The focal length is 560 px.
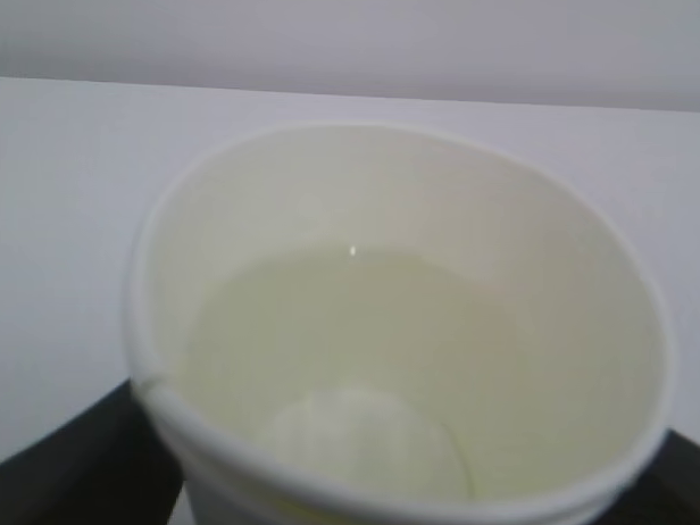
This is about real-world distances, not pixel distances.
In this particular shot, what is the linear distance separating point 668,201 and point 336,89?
0.199 metres

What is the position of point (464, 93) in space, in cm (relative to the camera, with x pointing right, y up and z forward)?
(7.6, 11.2, 36.8)

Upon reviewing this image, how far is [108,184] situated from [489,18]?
24.0 cm

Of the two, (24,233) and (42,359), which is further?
(24,233)

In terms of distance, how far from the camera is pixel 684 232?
0.258m

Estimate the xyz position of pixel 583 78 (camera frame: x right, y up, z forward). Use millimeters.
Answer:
(156, 122, 372)

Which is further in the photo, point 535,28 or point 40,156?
point 535,28

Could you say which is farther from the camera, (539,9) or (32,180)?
(539,9)

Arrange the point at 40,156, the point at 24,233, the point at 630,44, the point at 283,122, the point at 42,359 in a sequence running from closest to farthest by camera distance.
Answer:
the point at 42,359
the point at 24,233
the point at 40,156
the point at 283,122
the point at 630,44

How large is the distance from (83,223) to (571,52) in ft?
1.008

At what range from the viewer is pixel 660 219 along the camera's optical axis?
265mm

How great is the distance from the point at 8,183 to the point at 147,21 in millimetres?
138

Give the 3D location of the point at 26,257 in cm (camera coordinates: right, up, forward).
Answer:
(-11.0, 0.2, 19.2)

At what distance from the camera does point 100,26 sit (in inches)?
12.19

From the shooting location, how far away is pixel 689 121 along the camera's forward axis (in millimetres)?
364

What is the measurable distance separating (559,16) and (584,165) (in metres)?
0.107

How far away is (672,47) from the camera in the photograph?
1.197 ft

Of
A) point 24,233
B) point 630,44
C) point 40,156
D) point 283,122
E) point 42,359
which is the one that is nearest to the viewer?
point 42,359

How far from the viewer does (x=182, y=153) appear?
0.257 m

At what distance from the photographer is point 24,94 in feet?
0.919

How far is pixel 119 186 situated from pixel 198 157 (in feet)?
0.129

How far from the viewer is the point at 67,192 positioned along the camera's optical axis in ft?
0.733

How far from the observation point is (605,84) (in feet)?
1.239
